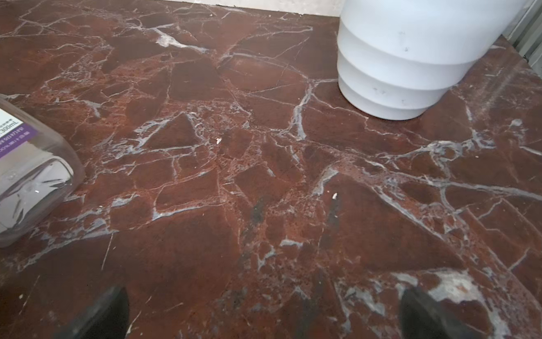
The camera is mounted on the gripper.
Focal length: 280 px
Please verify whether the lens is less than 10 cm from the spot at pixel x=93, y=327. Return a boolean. True
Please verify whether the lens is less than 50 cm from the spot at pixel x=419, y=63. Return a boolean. True
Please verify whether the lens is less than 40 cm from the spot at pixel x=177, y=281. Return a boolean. True
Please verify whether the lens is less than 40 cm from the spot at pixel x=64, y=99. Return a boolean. True
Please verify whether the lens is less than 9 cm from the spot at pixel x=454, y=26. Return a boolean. False
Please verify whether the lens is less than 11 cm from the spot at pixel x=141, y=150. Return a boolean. False
